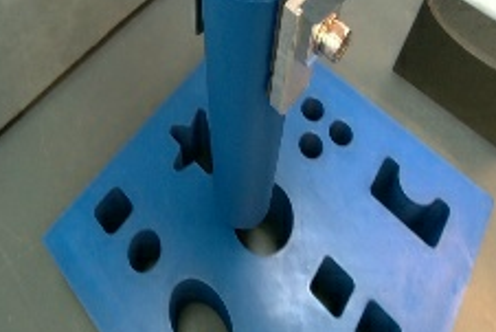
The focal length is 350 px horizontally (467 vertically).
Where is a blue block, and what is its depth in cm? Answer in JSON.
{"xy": [363, 293], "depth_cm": 22.0}
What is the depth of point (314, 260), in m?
0.23
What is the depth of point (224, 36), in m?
0.13
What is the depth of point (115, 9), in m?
0.39
